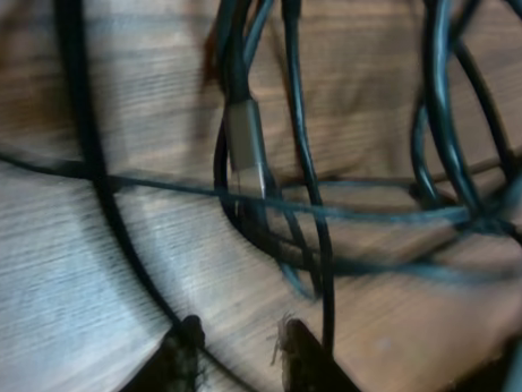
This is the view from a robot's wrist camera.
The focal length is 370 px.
The length of the metal-tipped plug at column 244, row 131 is about four centimetres.
The image puts the metal-tipped plug at column 244, row 131 at a depth of fourteen centimetres.
